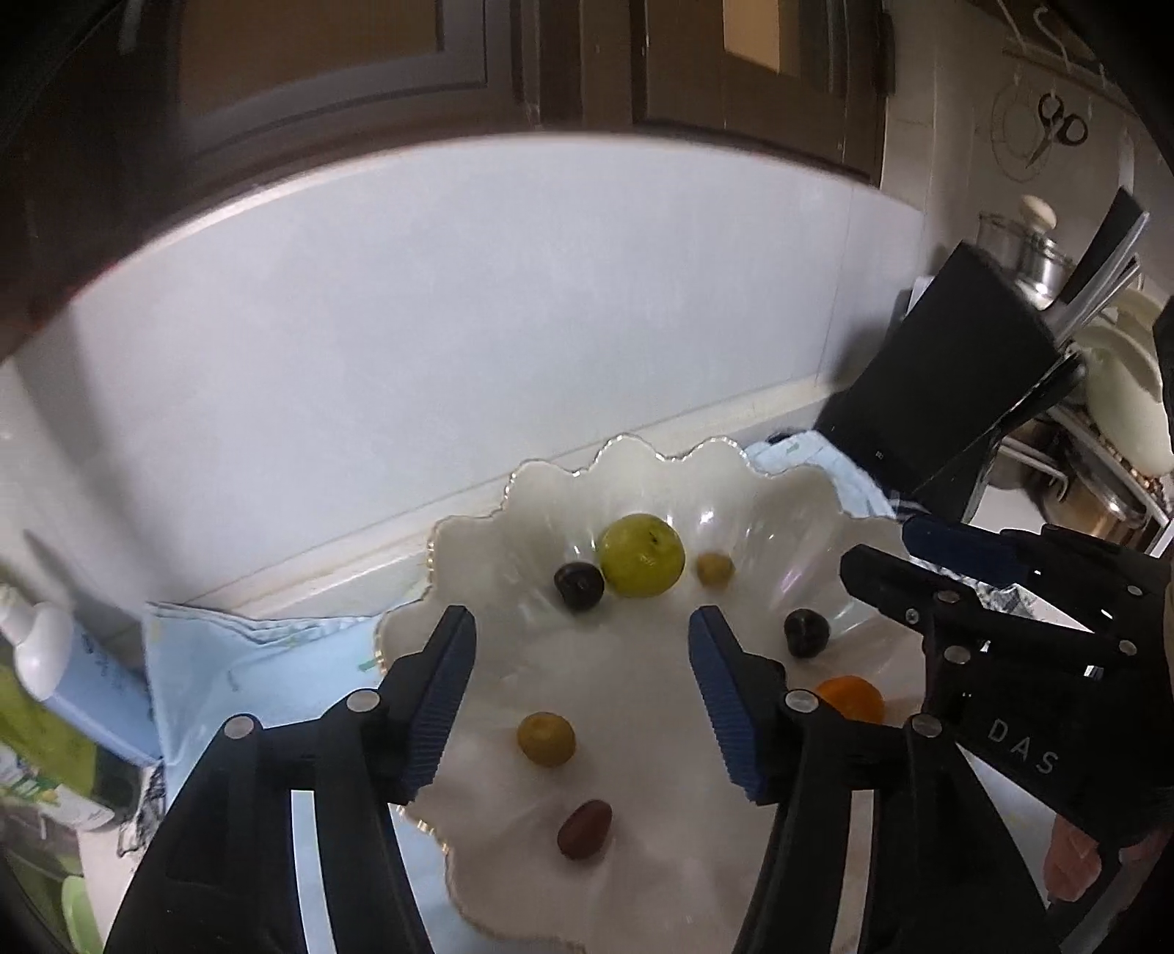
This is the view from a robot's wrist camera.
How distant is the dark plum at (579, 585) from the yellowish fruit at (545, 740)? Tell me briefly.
~8.9 centimeters
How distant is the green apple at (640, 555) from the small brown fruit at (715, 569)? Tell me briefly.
~5.7 centimeters
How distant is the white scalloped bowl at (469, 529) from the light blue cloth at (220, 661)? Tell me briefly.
~19.0 centimeters
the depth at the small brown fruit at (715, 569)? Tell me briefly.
Approximately 26.3 centimeters.
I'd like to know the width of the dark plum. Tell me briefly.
Something like 2.6 centimeters.
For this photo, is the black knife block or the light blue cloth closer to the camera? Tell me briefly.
That would be the light blue cloth.
